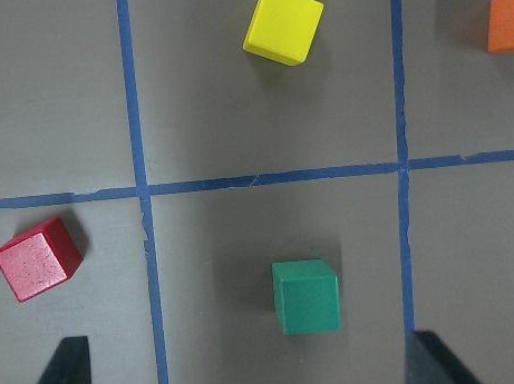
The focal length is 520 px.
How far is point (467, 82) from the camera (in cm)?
47.2
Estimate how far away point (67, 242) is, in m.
0.464
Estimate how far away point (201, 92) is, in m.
0.467
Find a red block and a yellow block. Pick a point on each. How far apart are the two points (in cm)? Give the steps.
Red block: at (40, 258), depth ≈ 42.8 cm
Yellow block: at (285, 18), depth ≈ 41.0 cm
Difference across the image ≈ 28.0 cm
Depth difference = 42.8 - 41.0 = 1.8 cm
Straight-line distance = sqrt(difference across the image^2 + depth difference^2) = sqrt(28.0^2 + 1.8^2) = 28.1 cm
